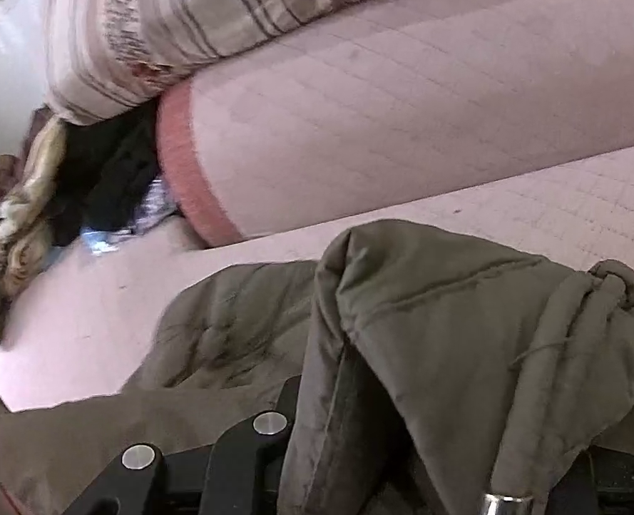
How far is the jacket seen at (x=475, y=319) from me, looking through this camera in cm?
7.2 centimetres
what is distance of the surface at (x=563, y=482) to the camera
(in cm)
5.9 centimetres
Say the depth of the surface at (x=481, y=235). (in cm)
39.7 centimetres
